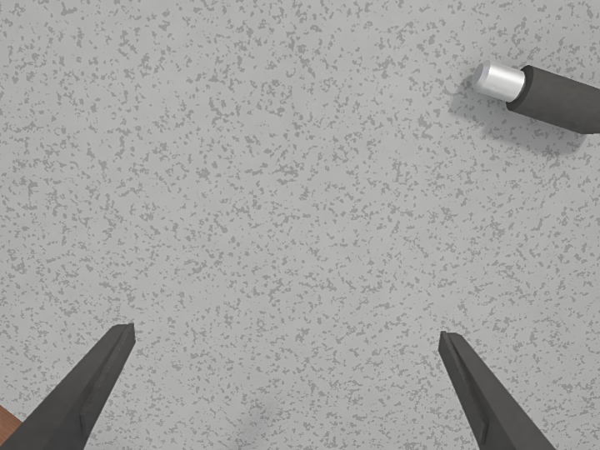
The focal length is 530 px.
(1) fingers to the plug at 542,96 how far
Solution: About 0.106 m.
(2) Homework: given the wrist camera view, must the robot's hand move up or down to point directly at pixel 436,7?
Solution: Up, in its own frame.
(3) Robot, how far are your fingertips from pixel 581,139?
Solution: Estimated at 0.126 m.
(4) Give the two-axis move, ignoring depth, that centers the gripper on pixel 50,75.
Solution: 0.074 m left and 0.045 m up should do it.
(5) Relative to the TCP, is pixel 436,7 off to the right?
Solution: yes
